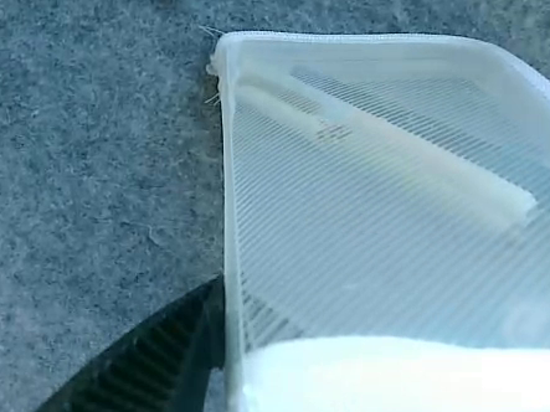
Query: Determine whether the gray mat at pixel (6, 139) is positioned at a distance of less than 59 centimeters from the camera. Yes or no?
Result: yes
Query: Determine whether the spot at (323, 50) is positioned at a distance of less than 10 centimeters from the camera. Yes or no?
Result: no
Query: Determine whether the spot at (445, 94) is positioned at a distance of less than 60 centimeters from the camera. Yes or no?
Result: yes
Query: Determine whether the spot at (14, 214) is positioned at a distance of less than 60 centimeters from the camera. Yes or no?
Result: yes
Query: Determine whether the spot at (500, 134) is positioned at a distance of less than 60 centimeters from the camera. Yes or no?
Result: yes
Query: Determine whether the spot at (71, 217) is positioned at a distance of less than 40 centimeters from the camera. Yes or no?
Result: yes
